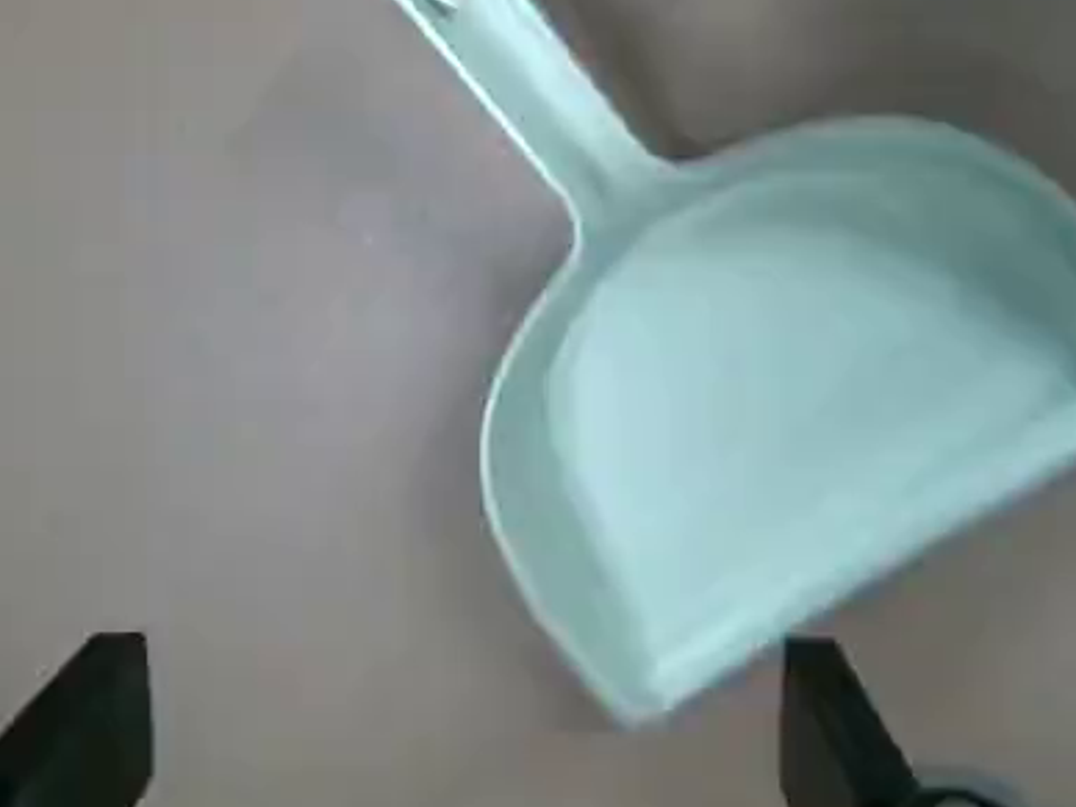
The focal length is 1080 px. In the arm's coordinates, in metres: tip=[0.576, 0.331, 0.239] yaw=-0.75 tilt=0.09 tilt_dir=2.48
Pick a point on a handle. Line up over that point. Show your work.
Handle: at (464, 4)
Spot straight below the gripper: (579, 353)
Offset right in the picture ≈ -0.033 m
Offset up in the picture ≈ 0.118 m
Picture right, in the arm's axes = (cos(yaw), sin(yaw)) = (cos(-0.75), sin(-0.75)) = (0.732, -0.682)
Picture up, in the arm's axes = (-sin(yaw), cos(yaw)) = (0.682, 0.732)
Move = offset right × picture right + offset up × picture up = -0.033 × (0.732, -0.682) + 0.118 × (0.682, 0.732) = (0.056, 0.109) m
Goal = tip + move = (0.576, 0.331) + (0.056, 0.109) = (0.632, 0.440) m
Length of the move = √(0.056² + 0.109²) = 0.123 m
Already lined up (within 0.02 m)? 0.123 ≥ 0.02, so no
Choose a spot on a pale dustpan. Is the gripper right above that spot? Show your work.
Pale dustpan: at (816, 342)
Spot straight below the gripper: (579, 353)
Offset right in the picture ≈ 0.085 m
Offset up in the picture ≈ 0.005 m
Picture right, in the arm's axes = (cos(yaw), sin(yaw)) = (cos(-0.75), sin(-0.75)) = (0.732, -0.682)
Picture up, in the arm's axes = (-sin(yaw), cos(yaw)) = (0.682, 0.732)
Move = offset right × picture right + offset up × picture up = 0.085 × (0.732, -0.682) + 0.005 × (0.682, 0.732) = (0.066, -0.054) m
Goal = tip + move = (0.576, 0.331) + (0.066, -0.054) = (0.642, 0.277) m
Length of the move = √(0.066² + (-0.054)²) = 0.085 m
Lined up (within 0.02 m)? 0.085 ≥ 0.02, so no
